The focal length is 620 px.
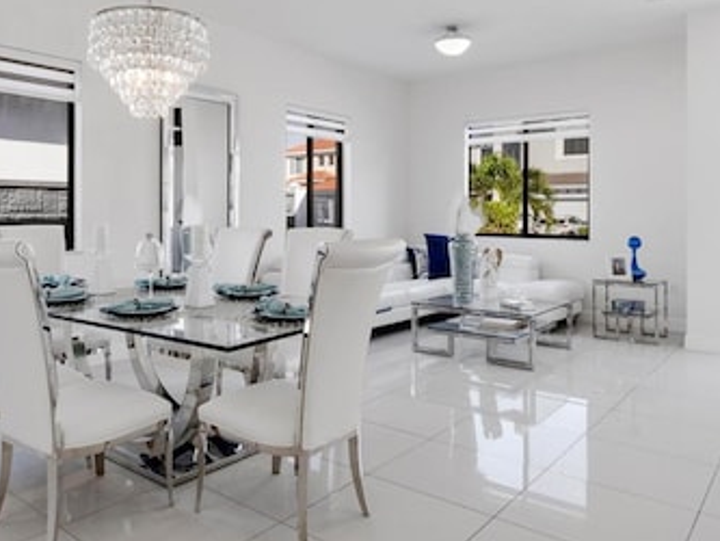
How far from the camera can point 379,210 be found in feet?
25.2

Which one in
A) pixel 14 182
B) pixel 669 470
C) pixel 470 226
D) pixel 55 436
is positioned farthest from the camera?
pixel 470 226

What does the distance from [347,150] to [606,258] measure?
2998 millimetres

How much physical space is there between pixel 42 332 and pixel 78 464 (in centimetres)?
115

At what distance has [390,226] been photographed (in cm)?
788

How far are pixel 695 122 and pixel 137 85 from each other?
15.5 ft

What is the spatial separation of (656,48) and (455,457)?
5141 millimetres

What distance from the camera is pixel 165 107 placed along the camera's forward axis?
132 inches

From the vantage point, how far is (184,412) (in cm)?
296

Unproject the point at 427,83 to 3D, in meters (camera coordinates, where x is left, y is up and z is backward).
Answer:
(-0.82, 2.41, -7.84)

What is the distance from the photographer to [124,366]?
14.9 feet

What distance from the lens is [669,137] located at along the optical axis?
6.42 meters

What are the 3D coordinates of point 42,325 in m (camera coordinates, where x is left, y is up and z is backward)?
(1.07, -0.18, -2.00)

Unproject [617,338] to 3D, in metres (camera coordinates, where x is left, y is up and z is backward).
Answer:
(-2.34, -0.59, -6.18)

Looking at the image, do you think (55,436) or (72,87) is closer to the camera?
(55,436)

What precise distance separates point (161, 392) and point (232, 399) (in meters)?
0.75

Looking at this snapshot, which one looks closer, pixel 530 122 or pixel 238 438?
pixel 238 438

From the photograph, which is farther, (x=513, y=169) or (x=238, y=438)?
(x=513, y=169)

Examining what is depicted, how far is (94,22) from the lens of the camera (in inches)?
124

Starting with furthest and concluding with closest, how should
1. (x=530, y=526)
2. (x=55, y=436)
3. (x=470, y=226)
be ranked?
(x=470, y=226), (x=530, y=526), (x=55, y=436)

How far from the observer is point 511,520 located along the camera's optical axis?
2566mm

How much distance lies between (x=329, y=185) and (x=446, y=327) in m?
2.74

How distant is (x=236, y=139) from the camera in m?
5.56
